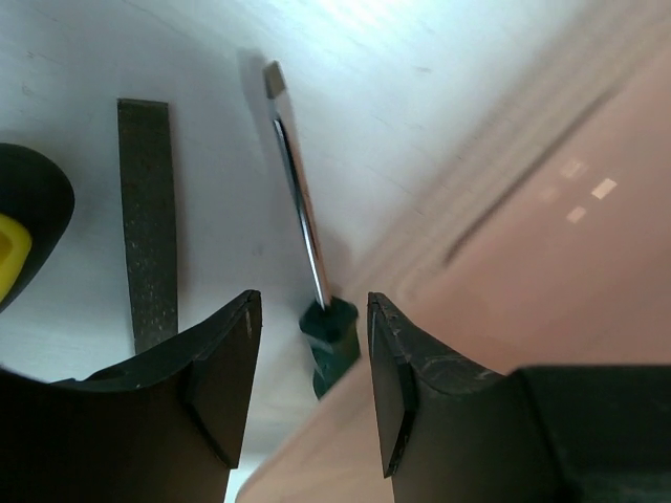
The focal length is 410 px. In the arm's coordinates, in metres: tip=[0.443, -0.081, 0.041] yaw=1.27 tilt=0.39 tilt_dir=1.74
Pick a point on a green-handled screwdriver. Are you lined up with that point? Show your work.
Green-handled screwdriver: pixel (327, 341)
Going straight down, the gripper lands at: (296, 264)
Error right in the image ≈ 0.006 m
Error up in the image ≈ -0.029 m
Image right, in the arm's axes = (cos(yaw), sin(yaw)) = (cos(1.27), sin(1.27)) = (0.296, 0.955)
Image up, in the arm's axes = (-sin(yaw), cos(yaw)) = (-0.955, 0.296)
Move = error right × image right + error up × image up = 0.006 × (0.296, 0.955) + (-0.029) × (-0.955, 0.296) = (0.029, -0.003) m
New position = tip + move = (0.443, -0.081) + (0.029, -0.003) = (0.472, -0.084) m
Length of the move = √(0.029² + (-0.003)²) = 0.029 m
Lined up (within 0.02 m)? 0.029 ≥ 0.02, so no
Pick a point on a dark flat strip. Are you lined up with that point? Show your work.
Dark flat strip: pixel (147, 225)
Going straight down, the gripper lands at: (296, 264)
Error right in the image ≈ -0.049 m
Error up in the image ≈ 0.032 m
Image right, in the arm's axes = (cos(yaw), sin(yaw)) = (cos(1.27), sin(1.27)) = (0.296, 0.955)
Image up, in the arm's axes = (-sin(yaw), cos(yaw)) = (-0.955, 0.296)
Move = error right × image right + error up × image up = -0.049 × (0.296, 0.955) + 0.032 × (-0.955, 0.296) = (-0.045, -0.037) m
New position = tip + move = (0.443, -0.081) + (-0.045, -0.037) = (0.398, -0.118) m
Length of the move = √((-0.045)² + (-0.037)²) = 0.058 m
Lined up (within 0.02 m)? 0.058 ≥ 0.02, so no
